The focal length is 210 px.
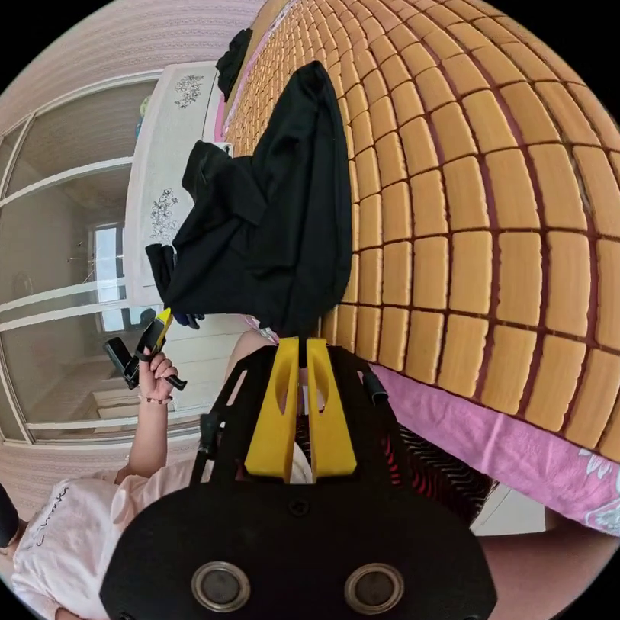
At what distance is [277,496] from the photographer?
4.0 cm

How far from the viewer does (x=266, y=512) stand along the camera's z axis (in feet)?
0.12

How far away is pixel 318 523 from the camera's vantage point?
0.03m

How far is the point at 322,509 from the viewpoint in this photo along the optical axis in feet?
0.12

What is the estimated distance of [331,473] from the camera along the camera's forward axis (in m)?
0.05
